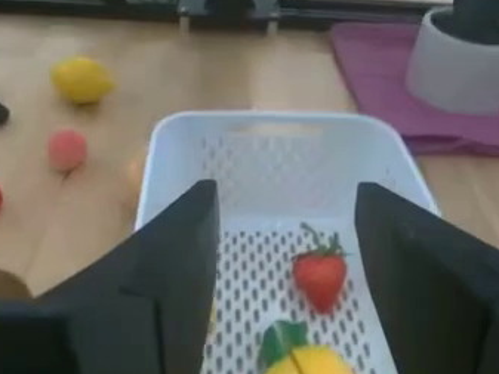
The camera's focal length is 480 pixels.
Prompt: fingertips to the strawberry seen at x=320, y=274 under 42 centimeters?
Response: yes

